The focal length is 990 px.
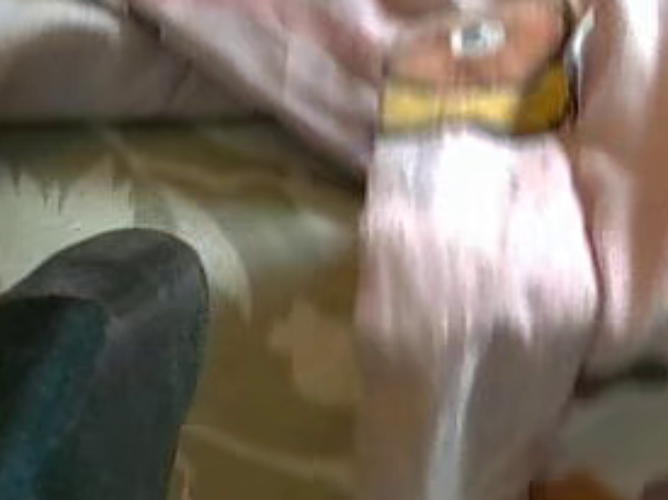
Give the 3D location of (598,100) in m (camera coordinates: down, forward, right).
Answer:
(-0.031, 0.197, 0.054)

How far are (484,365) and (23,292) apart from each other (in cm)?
10.6

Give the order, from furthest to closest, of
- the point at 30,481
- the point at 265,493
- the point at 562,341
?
1. the point at 265,493
2. the point at 562,341
3. the point at 30,481

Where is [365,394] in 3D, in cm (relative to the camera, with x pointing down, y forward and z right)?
(2.7, 17.7, 0.6)

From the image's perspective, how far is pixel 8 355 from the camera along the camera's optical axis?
2.77 inches

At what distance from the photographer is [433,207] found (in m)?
0.182

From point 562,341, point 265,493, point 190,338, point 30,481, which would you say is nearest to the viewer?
point 30,481

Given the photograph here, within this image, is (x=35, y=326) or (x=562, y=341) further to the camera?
(x=562, y=341)

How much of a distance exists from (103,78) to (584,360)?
0.183 meters

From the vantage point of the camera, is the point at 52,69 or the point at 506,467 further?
the point at 52,69

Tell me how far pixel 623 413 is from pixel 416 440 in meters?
0.040

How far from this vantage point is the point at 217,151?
0.305 m

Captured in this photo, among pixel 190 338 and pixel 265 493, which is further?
pixel 265 493

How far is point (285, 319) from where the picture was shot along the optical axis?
0.271 metres

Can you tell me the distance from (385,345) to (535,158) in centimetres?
5.2

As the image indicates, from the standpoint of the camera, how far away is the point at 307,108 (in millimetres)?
280

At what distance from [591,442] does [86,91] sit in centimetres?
19.0

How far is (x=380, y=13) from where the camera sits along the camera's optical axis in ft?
0.924

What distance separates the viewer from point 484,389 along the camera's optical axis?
17.4 cm

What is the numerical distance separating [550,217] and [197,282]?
0.098m

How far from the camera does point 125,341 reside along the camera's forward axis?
0.074m

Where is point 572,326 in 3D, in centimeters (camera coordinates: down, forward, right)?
(1.4, 17.0, 4.2)

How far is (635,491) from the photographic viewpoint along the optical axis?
194 millimetres
